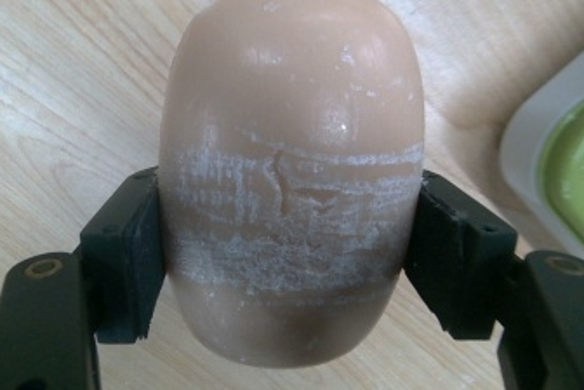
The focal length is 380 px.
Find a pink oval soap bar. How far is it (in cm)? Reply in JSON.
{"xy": [289, 159], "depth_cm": 7.0}
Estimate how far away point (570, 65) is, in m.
0.126
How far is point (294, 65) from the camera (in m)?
0.067
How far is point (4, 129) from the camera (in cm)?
13.9
